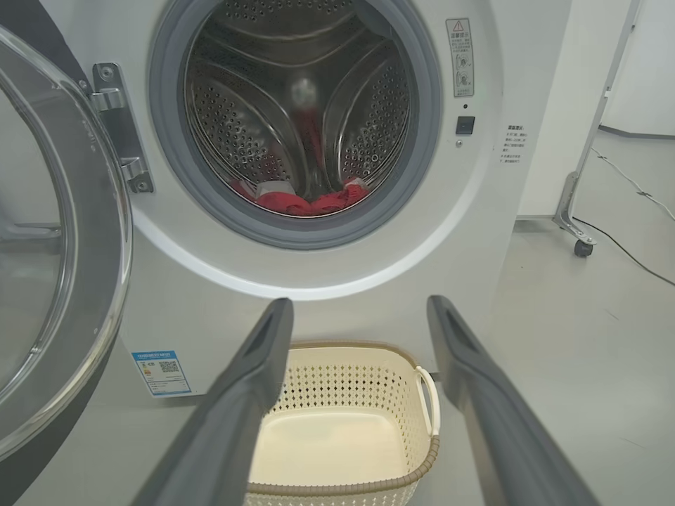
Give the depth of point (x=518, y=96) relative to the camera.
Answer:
0.387 m
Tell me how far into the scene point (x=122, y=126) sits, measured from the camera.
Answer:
0.393 m
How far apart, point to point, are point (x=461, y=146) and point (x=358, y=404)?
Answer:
0.427 m
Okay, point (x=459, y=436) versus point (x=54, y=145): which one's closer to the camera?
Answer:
point (x=54, y=145)
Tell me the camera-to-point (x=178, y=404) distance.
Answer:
0.601 m
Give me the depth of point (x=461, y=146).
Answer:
0.421 m
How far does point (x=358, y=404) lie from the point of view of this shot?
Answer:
0.560 m
